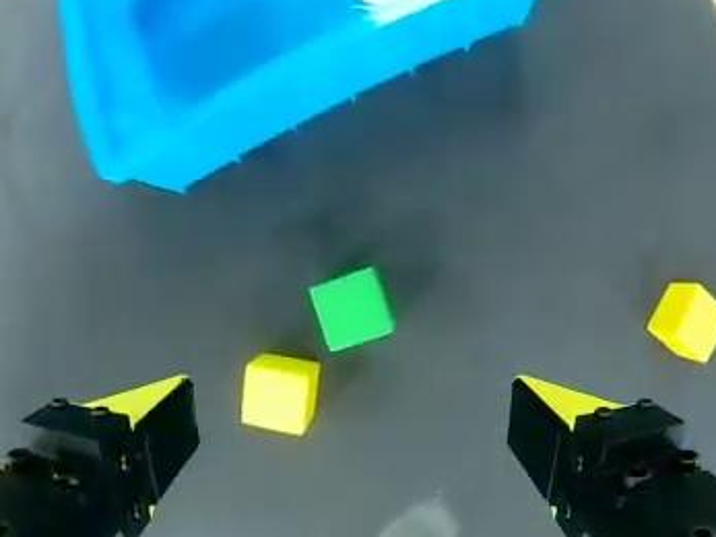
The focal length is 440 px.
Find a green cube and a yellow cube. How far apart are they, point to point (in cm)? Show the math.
Green cube: at (351, 308), depth ≈ 18.7 cm
Yellow cube: at (279, 399), depth ≈ 18.3 cm
Difference in the image plane ≈ 5.3 cm
Depth difference = 18.7 - 18.3 = 0.4 cm
Distance = √(difference in the image plane² + depth difference²) = √(5.3² + 0.4²) = 5.3 cm
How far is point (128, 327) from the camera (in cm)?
22.5
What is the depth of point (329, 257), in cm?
21.8
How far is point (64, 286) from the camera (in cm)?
23.1
